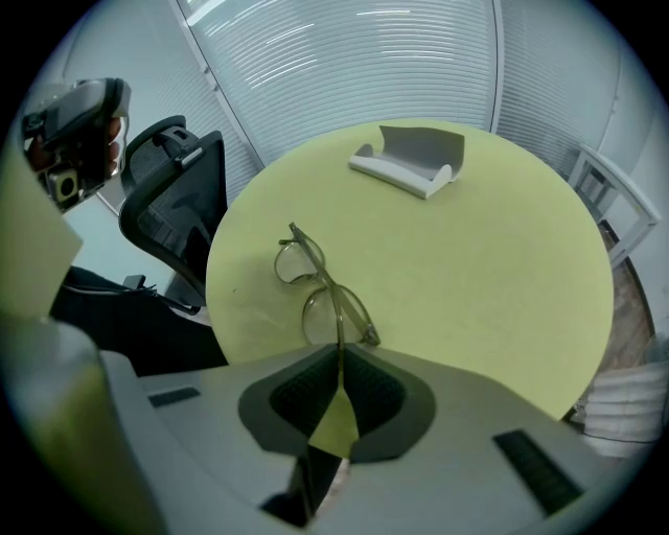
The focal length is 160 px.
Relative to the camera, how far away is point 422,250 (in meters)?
0.137

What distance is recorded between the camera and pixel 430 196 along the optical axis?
171 mm

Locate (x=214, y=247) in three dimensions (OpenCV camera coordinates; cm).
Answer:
(-22.6, -3.3, 24.6)

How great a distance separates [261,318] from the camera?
0.473 ft

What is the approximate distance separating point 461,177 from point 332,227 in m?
0.207

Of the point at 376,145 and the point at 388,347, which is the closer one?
the point at 388,347

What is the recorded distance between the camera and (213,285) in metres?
0.192

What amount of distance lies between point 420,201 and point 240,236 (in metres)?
0.270

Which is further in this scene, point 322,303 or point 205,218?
point 205,218

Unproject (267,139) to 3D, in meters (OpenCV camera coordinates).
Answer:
(-0.302, -0.537, 0.536)

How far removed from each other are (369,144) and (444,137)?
0.447ft

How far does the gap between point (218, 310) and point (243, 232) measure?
13.5 centimetres

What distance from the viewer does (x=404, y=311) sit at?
0.374 feet

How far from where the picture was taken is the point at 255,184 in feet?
1.160

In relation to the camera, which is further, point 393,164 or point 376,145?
point 376,145

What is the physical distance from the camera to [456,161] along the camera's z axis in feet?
0.537

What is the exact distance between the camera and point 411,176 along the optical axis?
0.174 m
